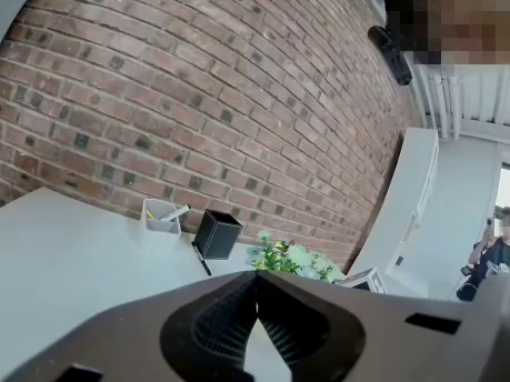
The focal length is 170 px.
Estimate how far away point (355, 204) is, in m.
0.988
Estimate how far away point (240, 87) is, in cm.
49.9
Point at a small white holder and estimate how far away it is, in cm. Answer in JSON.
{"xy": [163, 234], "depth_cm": 35.4}
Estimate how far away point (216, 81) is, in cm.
46.2
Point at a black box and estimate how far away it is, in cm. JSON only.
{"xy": [218, 232], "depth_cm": 42.9}
